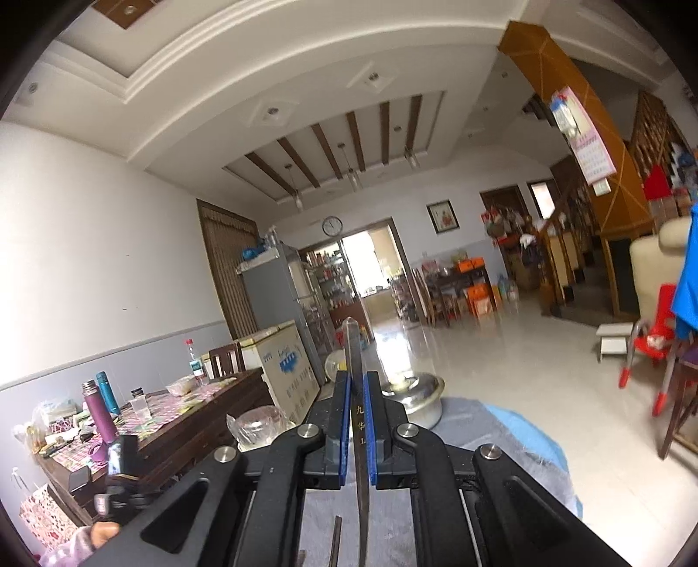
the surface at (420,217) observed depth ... 15.0 feet
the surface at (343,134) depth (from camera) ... 9.0 feet
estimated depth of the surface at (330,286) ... 16.2 feet
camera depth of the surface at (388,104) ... 7.4 feet
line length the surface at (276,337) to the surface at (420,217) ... 11.6 feet
